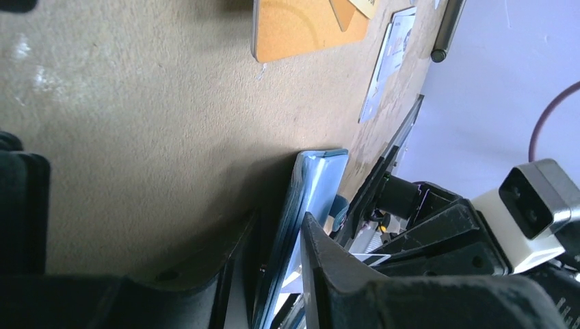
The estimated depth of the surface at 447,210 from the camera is 0.225 metres.
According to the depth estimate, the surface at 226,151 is 0.112 metres from the camera.
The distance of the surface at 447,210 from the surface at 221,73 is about 0.203 metres.
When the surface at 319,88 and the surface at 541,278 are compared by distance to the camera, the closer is the surface at 319,88.
